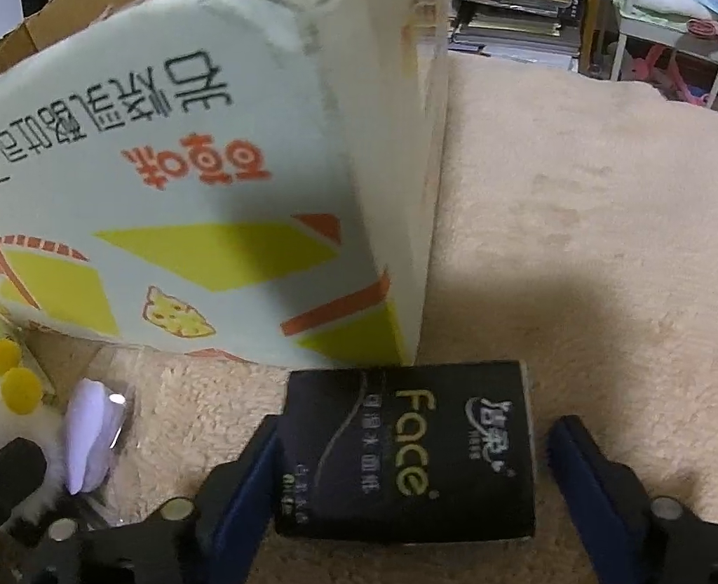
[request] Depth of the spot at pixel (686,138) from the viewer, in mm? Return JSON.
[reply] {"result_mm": 158}
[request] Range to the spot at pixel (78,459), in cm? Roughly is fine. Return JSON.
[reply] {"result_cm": 12}
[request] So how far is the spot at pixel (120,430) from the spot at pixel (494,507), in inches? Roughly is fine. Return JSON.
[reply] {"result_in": 5}
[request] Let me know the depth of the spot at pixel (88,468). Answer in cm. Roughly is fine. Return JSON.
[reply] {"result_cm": 12}
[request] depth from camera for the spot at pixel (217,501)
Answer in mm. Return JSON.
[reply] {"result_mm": 80}
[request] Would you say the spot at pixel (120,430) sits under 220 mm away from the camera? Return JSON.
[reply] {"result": true}
